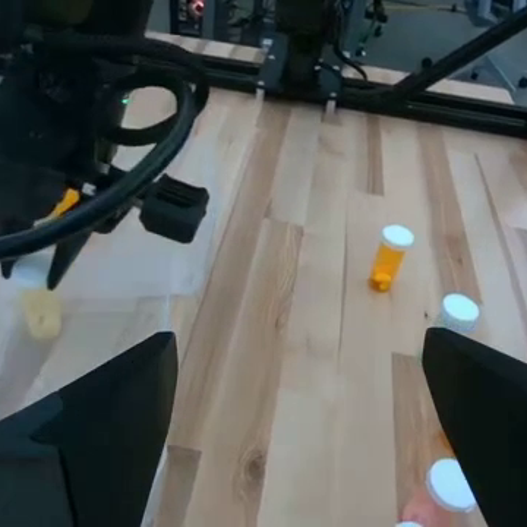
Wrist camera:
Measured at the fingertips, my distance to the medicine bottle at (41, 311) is 33.8 centimetres.
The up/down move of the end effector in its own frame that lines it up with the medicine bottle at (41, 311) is 11.1 centimetres down.
